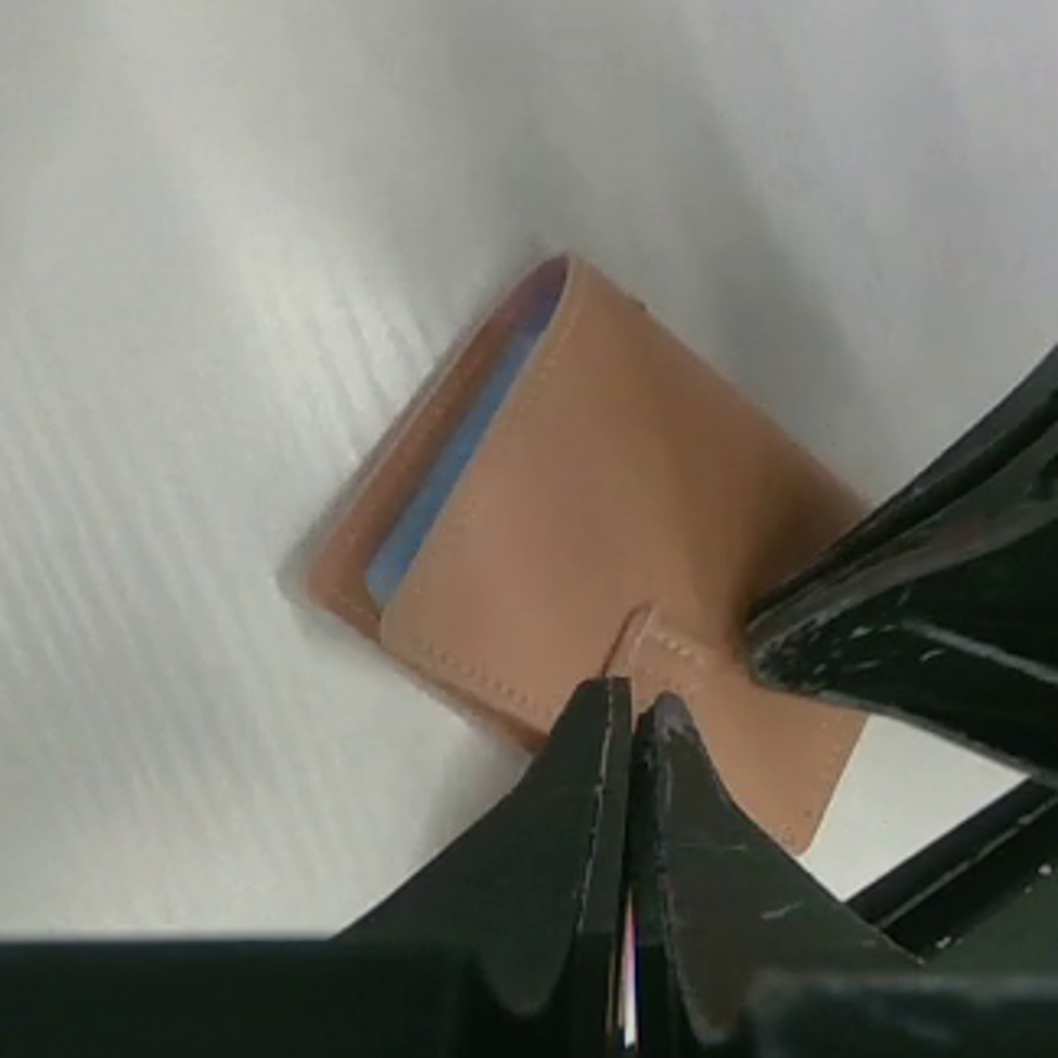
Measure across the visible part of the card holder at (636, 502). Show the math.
Actual size ≈ 7.5 cm
Edges: (522, 741), (764, 414)
Apparent size = √((764 − 522)² + (741 − 414)²) = 407 px
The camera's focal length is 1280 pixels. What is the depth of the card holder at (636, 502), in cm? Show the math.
Distance from the camera = focal length × actual size ÷ apparent size = 1280 × 7.5 ÷ 407 = 23.6 cm
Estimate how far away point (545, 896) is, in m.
0.09
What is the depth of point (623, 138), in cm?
24.2
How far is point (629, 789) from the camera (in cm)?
11.0
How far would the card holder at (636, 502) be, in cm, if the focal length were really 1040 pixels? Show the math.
Distance from the camera = focal length × actual size ÷ apparent size = 1040 × 7.5 ÷ 407 = 19.2 cm
